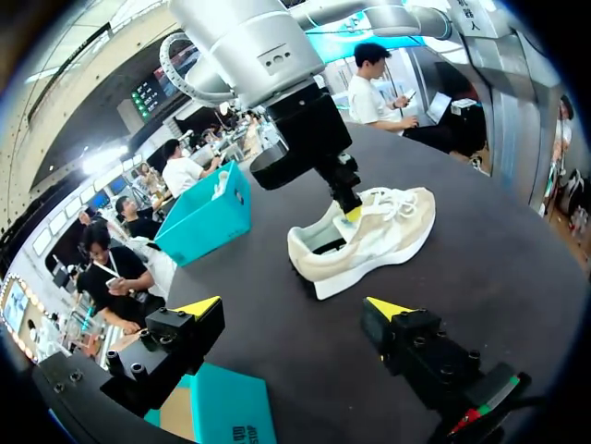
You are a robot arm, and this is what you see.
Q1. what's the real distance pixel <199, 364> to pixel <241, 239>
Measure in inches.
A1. 19.6

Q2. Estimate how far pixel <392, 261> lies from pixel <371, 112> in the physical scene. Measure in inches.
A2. 45.3

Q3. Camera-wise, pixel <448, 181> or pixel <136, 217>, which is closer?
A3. pixel <448, 181>

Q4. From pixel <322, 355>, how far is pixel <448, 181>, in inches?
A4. 18.2

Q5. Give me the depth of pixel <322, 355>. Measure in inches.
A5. 9.3

